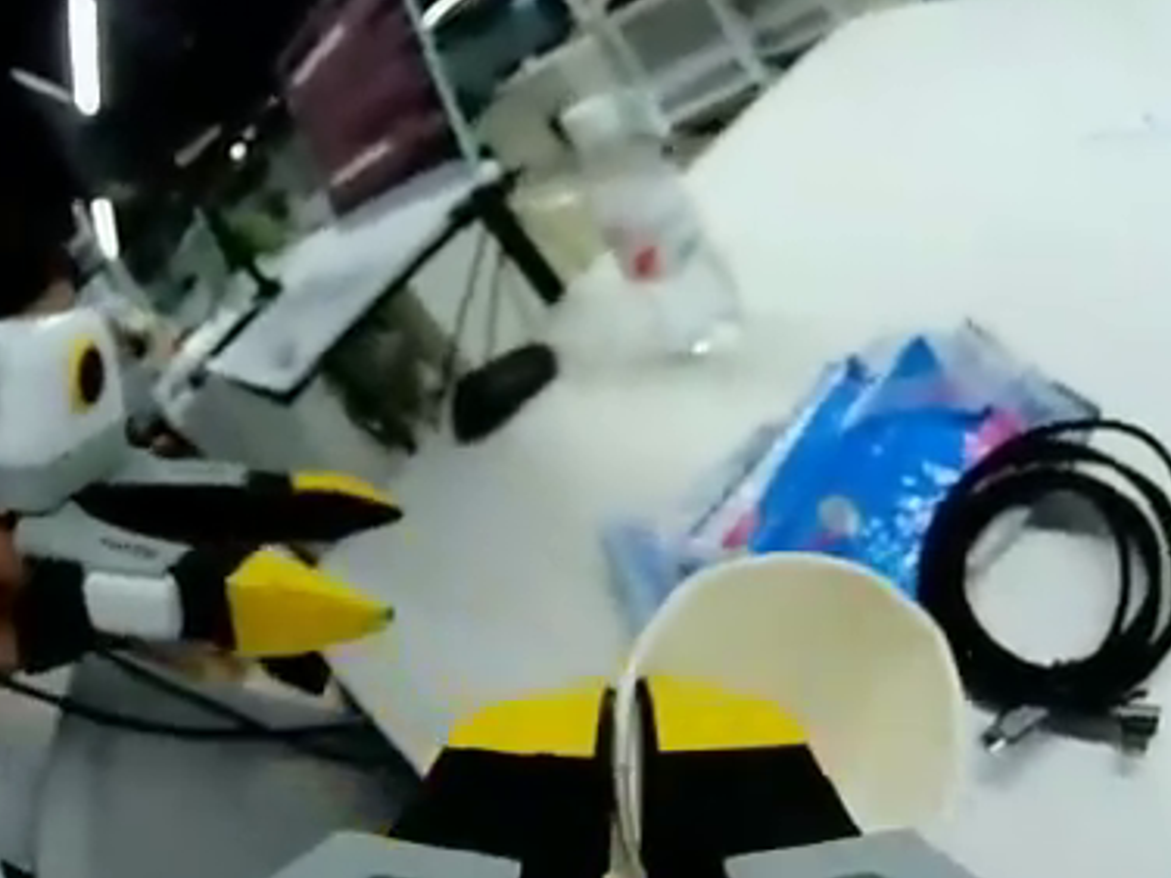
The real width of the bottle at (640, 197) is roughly 5.7 centimeters.
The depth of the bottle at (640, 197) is 37.3 centimeters.
